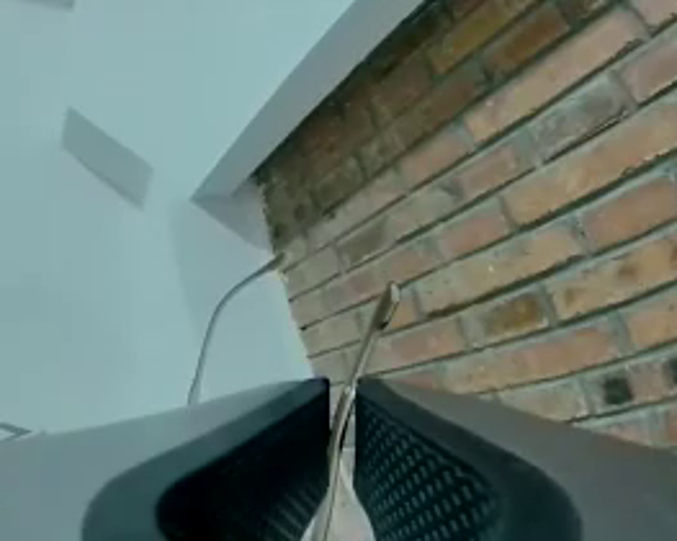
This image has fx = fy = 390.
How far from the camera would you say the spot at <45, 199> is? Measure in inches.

25.5 in

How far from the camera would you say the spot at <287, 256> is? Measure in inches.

31.5 in

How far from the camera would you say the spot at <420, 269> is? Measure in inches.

21.8 in

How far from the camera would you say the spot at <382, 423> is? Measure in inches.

3.7 in

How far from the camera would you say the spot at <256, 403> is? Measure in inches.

3.7 in

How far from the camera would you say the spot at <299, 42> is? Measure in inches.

17.9 in

